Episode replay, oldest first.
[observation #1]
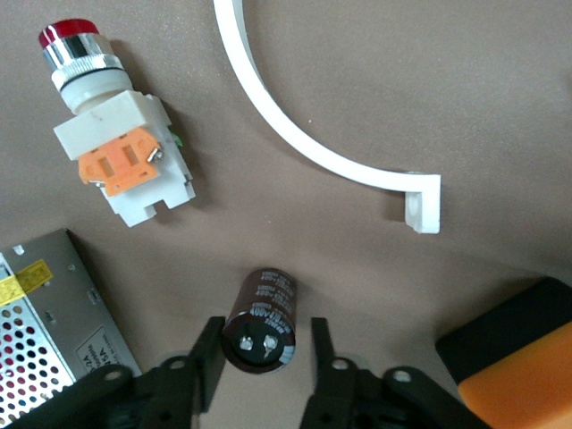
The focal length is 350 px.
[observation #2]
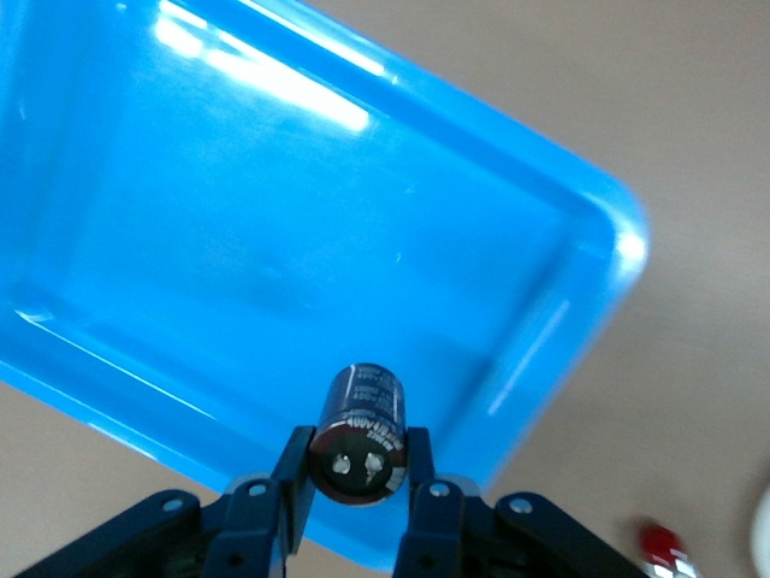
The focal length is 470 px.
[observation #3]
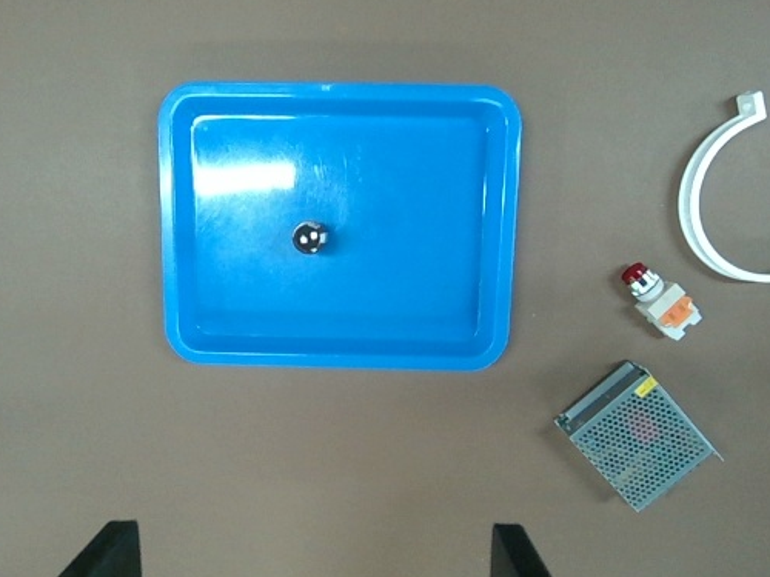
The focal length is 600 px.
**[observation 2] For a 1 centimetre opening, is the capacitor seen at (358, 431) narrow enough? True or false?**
false

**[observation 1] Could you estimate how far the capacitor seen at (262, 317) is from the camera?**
That's 13.1 centimetres.

